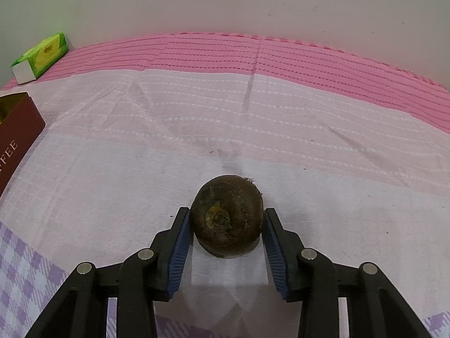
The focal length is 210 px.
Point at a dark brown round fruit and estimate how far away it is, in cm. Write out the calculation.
Pixel: (227, 206)
Endpoints: (226, 175), (226, 256)
Apparent span = 256 - 175 = 81 px
Physical span ≈ 4.3 cm
Depth = focal length × physical span / apparent span = 210 × 4.3 / 81 = 11.1 cm
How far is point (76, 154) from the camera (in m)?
0.16
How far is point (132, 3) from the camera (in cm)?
29.5
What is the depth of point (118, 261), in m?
0.10
